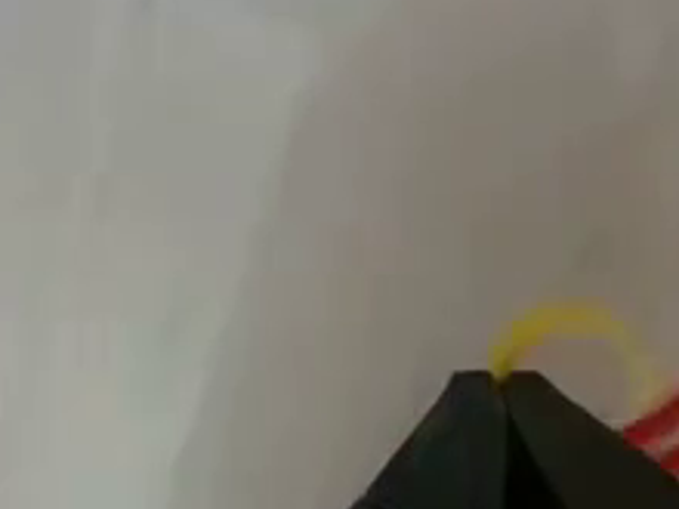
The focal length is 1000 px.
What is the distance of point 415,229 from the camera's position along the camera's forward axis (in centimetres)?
14.8

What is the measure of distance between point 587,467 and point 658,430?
0.08m

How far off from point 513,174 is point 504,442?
0.07 m

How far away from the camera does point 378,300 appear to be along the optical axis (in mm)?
152

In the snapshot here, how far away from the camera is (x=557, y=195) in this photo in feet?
0.48

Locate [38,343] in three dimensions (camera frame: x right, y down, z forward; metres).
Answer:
(-0.047, 0.014, 0.160)

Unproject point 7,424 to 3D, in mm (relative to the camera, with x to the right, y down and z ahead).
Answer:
(-54, 28, 164)

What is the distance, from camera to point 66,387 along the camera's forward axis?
0.529 feet

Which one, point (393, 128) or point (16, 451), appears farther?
point (16, 451)

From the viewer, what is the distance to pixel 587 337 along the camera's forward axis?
15.1 centimetres

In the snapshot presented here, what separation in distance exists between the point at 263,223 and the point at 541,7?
0.05 metres

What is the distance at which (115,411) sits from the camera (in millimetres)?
162

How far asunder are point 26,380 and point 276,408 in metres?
0.04

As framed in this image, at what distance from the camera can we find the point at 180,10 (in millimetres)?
143

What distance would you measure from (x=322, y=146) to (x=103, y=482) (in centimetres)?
6.7

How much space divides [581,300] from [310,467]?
51 mm

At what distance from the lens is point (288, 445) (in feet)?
0.53

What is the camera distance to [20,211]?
0.15 m

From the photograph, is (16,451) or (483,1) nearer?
(483,1)

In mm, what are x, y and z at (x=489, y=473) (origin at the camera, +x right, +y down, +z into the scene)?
(12, 17, 79)
